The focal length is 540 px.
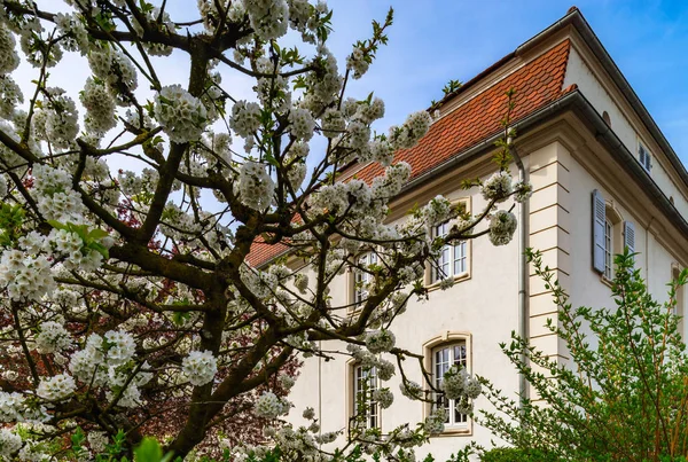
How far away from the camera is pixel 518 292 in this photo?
30.4 feet

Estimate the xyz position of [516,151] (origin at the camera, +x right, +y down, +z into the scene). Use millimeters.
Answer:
(3151, -1445, 9812)

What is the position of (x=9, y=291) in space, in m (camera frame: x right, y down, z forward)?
(-1.30, 0.24, 2.09)

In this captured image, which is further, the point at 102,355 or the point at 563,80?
the point at 563,80

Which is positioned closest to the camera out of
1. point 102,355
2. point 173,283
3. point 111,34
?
point 102,355

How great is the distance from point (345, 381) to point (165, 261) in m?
10.6

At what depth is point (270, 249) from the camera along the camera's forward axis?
17.6m

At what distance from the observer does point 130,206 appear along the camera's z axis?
3955 millimetres

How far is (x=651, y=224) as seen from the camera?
12594 millimetres

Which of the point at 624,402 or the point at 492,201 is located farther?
the point at 492,201

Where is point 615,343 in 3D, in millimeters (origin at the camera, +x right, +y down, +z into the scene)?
(1756, 728, 3480)

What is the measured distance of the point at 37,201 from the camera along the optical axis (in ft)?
9.91

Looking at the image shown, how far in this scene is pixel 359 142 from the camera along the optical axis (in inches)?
155

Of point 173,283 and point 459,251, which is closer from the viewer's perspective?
point 173,283

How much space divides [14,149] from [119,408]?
1796 mm

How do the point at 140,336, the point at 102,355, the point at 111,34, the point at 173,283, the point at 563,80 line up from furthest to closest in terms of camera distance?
the point at 563,80 > the point at 173,283 > the point at 140,336 > the point at 111,34 > the point at 102,355

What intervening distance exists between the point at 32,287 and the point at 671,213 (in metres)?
13.6

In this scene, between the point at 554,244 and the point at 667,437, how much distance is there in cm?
623

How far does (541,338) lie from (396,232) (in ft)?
17.4

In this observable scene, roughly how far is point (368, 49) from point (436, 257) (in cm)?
176

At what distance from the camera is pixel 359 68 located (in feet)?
13.0

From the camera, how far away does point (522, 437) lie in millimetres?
4215

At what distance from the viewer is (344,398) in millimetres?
13219
